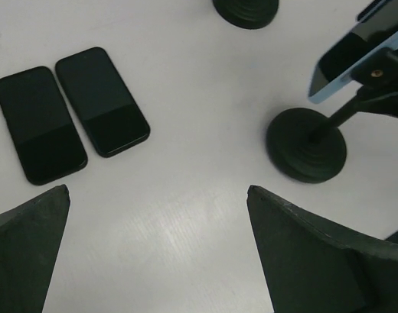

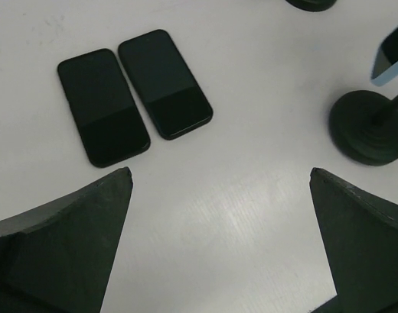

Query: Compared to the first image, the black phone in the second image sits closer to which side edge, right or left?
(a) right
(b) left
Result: (a)
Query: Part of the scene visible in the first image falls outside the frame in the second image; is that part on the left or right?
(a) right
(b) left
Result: (a)
